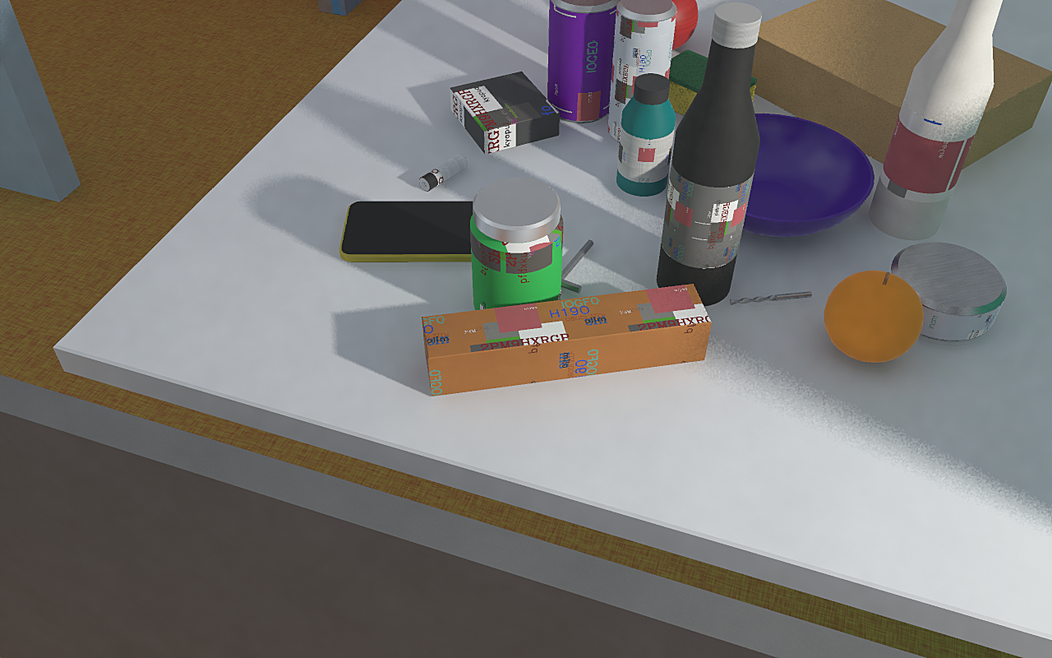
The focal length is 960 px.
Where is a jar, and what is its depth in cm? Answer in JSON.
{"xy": [516, 243], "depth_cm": 67.5}
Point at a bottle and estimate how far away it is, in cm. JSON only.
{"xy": [713, 164], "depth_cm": 66.5}
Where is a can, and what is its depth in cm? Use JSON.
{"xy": [639, 50], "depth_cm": 84.7}
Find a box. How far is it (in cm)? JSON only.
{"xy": [871, 71], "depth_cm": 90.5}
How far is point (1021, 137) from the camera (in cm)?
93.5
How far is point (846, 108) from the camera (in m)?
0.907
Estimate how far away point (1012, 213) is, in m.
0.847
